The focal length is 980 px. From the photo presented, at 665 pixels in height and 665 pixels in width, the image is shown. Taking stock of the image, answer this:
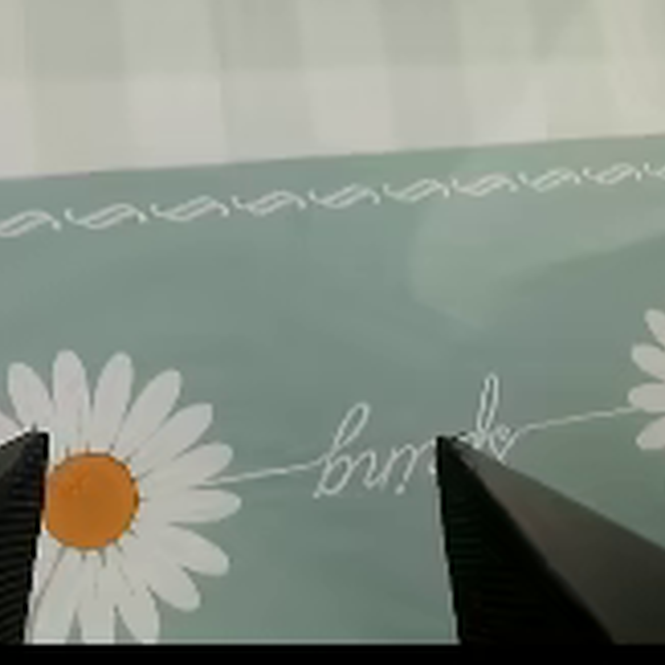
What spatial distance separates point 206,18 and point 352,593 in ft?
0.814

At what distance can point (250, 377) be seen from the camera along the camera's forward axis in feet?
1.314

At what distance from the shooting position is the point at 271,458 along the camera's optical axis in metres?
0.401

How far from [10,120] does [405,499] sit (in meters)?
0.225

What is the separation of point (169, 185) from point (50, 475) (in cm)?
12.4

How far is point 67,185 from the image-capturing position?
0.378m

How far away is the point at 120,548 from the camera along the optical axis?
1.234 feet

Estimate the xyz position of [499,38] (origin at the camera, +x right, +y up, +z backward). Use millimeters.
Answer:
(77, 136, -459)

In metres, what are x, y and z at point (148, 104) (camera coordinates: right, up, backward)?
(-0.075, 0.093, -0.394)

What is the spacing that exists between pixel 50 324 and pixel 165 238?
0.189 feet

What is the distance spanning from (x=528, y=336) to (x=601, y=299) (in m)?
0.044

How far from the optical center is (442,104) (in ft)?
1.460

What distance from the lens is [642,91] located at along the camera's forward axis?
1.595 ft

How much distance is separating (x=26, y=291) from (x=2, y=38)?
0.100 m

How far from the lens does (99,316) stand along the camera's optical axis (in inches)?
14.92

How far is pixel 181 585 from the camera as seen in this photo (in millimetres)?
384

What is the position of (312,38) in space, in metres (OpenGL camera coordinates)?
(-0.009, 0.127, -0.423)

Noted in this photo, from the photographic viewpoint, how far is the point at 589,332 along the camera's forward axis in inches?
18.29
